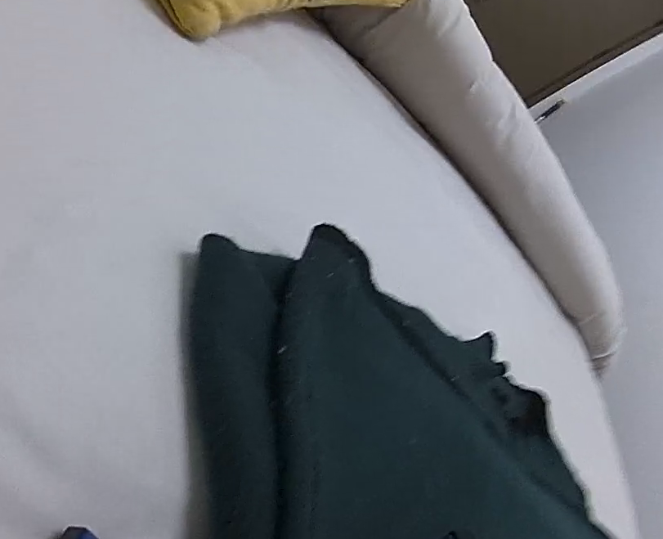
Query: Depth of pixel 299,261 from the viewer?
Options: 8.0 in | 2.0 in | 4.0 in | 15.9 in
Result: 8.0 in
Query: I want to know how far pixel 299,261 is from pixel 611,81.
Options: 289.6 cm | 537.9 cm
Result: 289.6 cm
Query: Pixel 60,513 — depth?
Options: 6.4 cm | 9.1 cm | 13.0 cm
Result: 9.1 cm
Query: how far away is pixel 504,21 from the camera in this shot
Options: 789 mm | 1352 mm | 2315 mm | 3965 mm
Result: 2315 mm
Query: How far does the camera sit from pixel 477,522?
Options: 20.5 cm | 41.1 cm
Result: 20.5 cm
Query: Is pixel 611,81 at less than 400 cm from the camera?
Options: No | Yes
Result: Yes
